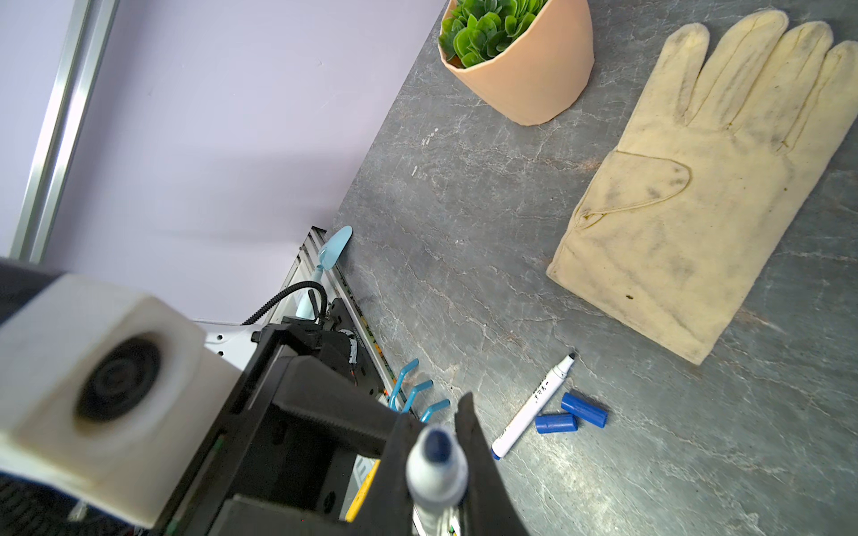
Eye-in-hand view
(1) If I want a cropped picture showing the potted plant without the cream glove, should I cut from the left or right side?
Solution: Right
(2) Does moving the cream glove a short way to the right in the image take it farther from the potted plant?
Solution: Yes
